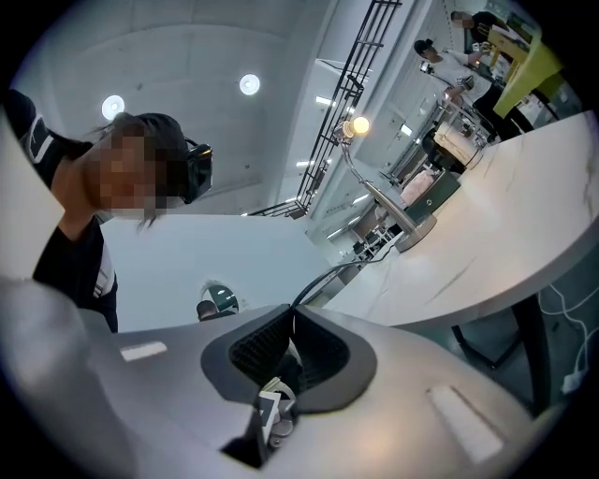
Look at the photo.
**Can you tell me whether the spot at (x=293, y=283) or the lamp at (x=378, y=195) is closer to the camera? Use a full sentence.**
Comparing how far the spot at (x=293, y=283) and the lamp at (x=378, y=195) are from the camera, the nearer is the lamp at (x=378, y=195).

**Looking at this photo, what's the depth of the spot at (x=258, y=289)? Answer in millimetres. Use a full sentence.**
The distance from the camera to the spot at (x=258, y=289) is 1796 millimetres.

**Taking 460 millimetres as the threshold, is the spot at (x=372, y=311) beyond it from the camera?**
No.

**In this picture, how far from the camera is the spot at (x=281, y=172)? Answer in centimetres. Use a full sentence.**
In this image, the depth of the spot at (x=281, y=172) is roughly 546.1 centimetres.

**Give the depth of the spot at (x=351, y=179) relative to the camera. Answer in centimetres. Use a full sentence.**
The estimated depth of the spot at (x=351, y=179) from the camera is 380.3 centimetres.

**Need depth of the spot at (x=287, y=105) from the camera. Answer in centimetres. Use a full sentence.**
Looking through the camera, the spot at (x=287, y=105) is about 342.8 centimetres away.

